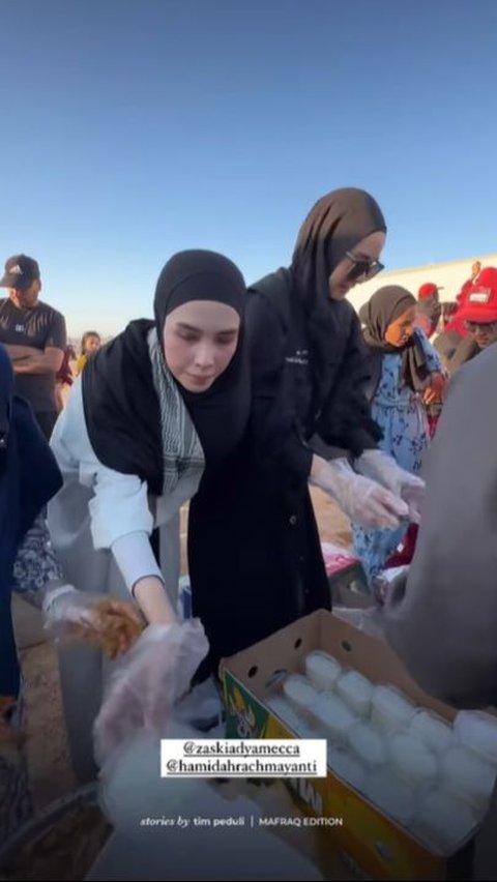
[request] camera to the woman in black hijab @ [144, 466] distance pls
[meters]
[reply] 1.21 meters
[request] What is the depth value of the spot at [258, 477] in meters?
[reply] 1.47 meters
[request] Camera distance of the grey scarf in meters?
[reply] 1.27 meters
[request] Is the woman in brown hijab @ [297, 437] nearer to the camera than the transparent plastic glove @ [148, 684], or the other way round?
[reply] the transparent plastic glove
